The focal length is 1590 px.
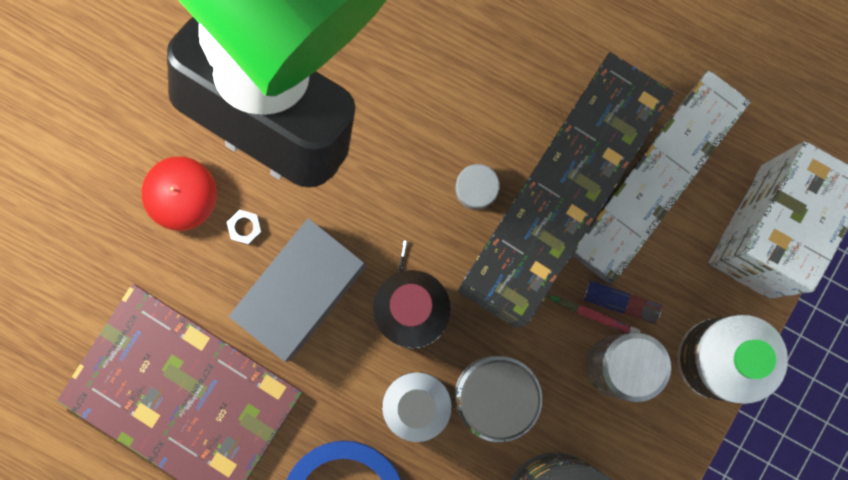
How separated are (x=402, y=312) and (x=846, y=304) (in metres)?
1.305

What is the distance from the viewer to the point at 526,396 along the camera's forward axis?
1.239 m

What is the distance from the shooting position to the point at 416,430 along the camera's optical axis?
4.086 feet

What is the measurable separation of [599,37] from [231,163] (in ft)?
1.106

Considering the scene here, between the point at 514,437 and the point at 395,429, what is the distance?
0.094m

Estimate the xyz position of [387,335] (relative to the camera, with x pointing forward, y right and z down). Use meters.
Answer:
(1.219, -0.028, 0.073)

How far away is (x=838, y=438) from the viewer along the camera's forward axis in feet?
7.437

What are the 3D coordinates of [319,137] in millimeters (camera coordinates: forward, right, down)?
(1021, -67, -66)

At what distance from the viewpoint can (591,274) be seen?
136.7 cm

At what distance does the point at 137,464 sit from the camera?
1355mm

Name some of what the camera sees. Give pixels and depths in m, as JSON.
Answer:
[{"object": "box", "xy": [660, 176], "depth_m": 1.335}, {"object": "pen", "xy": [594, 315], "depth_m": 1.357}]

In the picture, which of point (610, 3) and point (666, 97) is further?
point (610, 3)

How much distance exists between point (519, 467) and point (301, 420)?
19.0 centimetres

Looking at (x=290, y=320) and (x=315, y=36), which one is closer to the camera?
(x=315, y=36)

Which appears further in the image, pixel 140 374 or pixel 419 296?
pixel 140 374

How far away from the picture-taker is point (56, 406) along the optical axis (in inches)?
53.50

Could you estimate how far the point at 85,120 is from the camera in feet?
4.517

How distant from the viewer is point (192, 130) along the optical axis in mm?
1376
